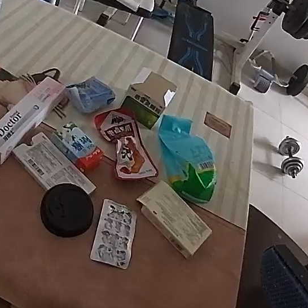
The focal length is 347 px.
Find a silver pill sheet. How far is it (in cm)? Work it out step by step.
Position in the image: (114, 233)
Edges: (96, 229), (133, 238)
Span in pixels = √((133 - 96)² + (238 - 229)²) = 38 px
Physical span ≈ 6.2 cm
Distance from the camera = focal length × physical span / span in pixels = 347 × 6.2 / 38 = 56.6 cm
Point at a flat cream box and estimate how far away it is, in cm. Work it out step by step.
Position in the image: (174, 218)
Edges: (147, 191), (200, 246)
Span in pixels = √((200 - 147)² + (246 - 191)²) = 76 px
Physical span ≈ 13.3 cm
Distance from the camera = focal length × physical span / span in pixels = 347 × 13.3 / 76 = 60.7 cm
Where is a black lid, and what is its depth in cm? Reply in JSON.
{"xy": [67, 212], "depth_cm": 52.6}
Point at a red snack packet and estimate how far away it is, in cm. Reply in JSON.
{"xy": [128, 143], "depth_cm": 65.1}
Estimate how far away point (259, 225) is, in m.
1.08
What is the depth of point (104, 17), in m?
2.40
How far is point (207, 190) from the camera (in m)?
0.62
